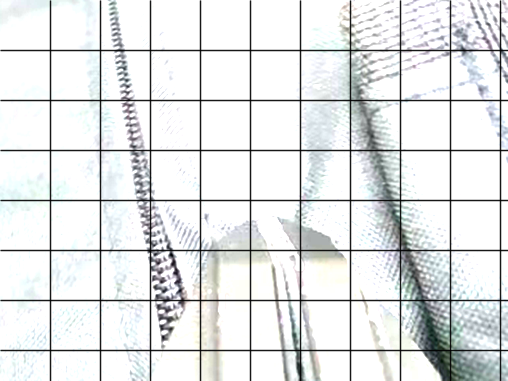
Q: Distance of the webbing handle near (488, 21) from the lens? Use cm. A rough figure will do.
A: 11 centimeters
